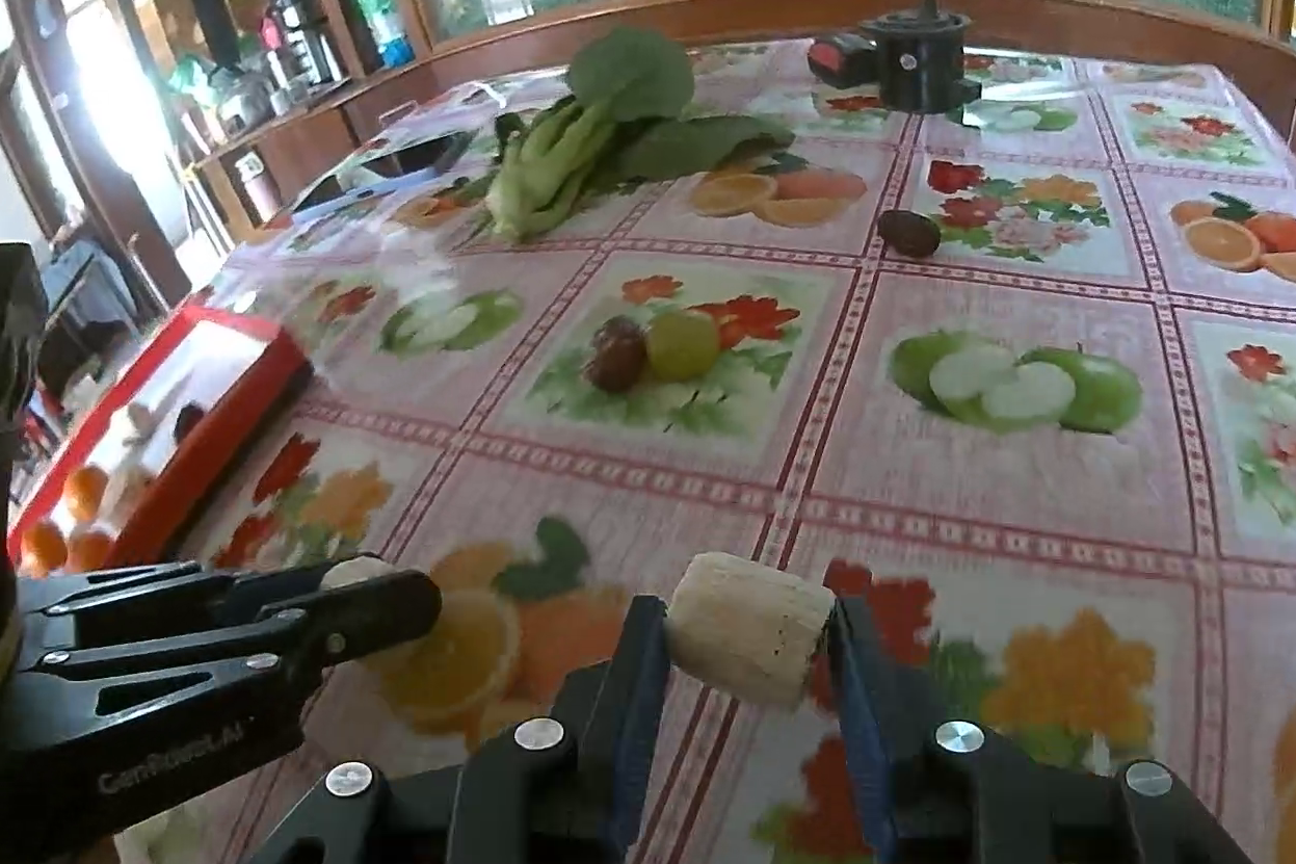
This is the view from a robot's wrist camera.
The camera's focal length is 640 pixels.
Input: how wide the pale cylindrical chunk at pixel [743, 627] is?
Output: Approximately 0.027 m
Input: How far does the camera sit from the pale cylindrical chunk at pixel [743, 627]?
Output: Approximately 0.106 m
